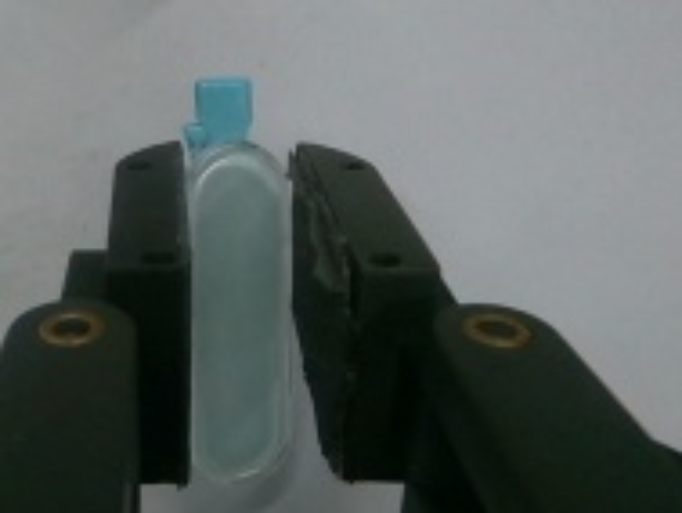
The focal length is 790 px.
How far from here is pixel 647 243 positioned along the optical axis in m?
0.141

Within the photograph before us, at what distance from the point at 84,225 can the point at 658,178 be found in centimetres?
9.8

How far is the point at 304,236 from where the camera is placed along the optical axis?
0.325 ft

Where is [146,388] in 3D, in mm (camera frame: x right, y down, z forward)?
(-21, 14, 81)

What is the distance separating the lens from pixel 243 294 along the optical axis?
0.098 meters

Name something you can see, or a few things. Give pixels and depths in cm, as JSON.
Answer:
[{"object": "blue cap", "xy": [225, 106], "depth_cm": 9.9}]

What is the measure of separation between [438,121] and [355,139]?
1.5 centimetres

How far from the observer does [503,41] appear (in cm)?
14.9

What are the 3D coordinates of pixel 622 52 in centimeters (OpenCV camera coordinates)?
(5.0, -3.7, 15.3)

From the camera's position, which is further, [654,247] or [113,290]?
[654,247]

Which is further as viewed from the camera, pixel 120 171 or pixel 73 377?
pixel 120 171

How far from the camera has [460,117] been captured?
143 mm

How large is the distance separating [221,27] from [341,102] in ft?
0.085

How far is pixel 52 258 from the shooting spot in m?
0.122

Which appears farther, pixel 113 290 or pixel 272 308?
pixel 272 308

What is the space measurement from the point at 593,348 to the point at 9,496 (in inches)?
4.00

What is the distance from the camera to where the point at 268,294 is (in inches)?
3.91

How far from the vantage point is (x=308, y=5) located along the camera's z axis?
14.5 centimetres
